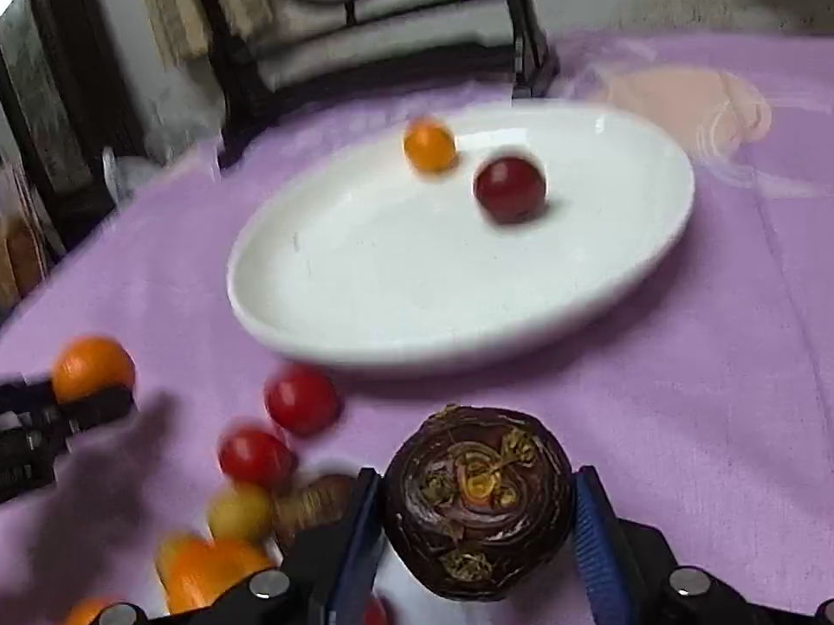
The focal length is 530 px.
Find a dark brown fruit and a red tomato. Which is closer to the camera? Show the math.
Dark brown fruit: pixel (476, 499), depth ≈ 10.5 cm
Red tomato: pixel (255, 455), depth ≈ 18.7 cm
Comparison: 10.5 < 18.7
Closer to the camera: dark brown fruit
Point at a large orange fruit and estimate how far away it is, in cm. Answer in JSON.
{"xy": [91, 365], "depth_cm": 19.8}
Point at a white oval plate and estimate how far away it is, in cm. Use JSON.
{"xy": [370, 264], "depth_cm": 29.0}
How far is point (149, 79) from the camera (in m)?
1.229
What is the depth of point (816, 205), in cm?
24.0
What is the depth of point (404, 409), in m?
0.214
